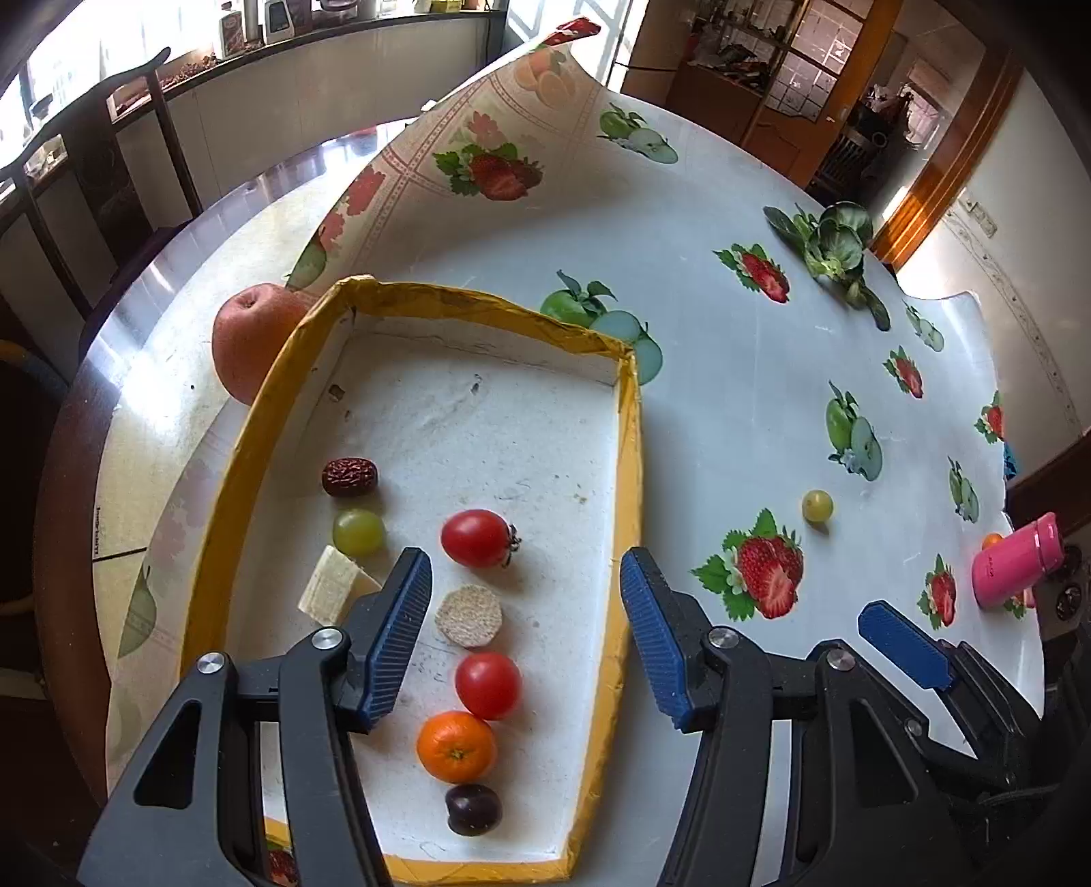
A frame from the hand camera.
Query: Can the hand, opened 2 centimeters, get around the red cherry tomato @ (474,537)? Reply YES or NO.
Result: NO
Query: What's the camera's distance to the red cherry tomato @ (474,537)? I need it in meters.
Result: Roughly 0.19 meters
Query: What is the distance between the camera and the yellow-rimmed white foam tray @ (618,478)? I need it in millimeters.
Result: Roughly 223 millimeters
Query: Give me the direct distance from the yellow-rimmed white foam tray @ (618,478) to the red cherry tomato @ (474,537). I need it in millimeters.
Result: Roughly 85 millimeters
